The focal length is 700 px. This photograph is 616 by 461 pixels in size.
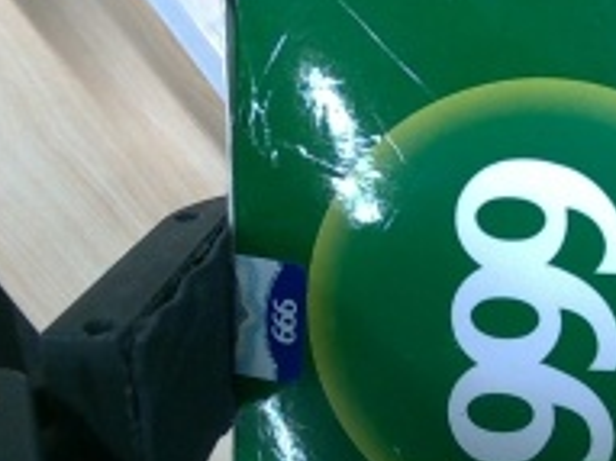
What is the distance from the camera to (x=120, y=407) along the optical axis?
0.228 ft

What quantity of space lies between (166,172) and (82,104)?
4.5 cm

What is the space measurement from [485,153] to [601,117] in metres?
0.014

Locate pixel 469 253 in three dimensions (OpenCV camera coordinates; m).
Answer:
(0.019, 0.003, 0.080)

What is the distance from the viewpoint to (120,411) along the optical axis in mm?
70

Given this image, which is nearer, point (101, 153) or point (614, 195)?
point (614, 195)

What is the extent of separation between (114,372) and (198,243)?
0.020 m

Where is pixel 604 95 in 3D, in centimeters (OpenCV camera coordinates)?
(3.3, -1.5, 7.3)

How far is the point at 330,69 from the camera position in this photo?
0.265 ft

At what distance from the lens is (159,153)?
309 mm

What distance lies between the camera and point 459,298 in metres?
0.082

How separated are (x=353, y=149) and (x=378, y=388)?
1.14 inches

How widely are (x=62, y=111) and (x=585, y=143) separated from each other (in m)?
0.276

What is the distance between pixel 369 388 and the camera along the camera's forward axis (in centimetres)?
8.6

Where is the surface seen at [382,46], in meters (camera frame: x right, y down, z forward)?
(0.008, -0.021, 0.079)

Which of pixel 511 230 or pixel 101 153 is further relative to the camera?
pixel 101 153

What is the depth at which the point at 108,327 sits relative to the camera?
7.1 centimetres

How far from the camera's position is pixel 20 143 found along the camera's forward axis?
317mm

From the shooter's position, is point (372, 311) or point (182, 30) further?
point (182, 30)

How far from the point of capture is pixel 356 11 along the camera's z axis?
0.078 metres
